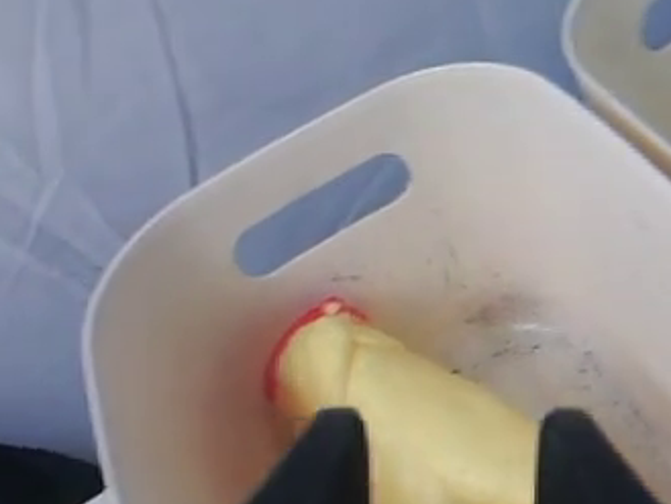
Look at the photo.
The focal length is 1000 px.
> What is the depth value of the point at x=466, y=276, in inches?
17.3
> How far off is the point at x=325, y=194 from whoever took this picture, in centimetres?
41.9
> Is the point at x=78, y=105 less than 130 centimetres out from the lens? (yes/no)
yes
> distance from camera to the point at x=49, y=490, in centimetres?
80.5
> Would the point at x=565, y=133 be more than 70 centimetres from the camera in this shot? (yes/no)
no
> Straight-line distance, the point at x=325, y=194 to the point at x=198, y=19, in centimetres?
15.3
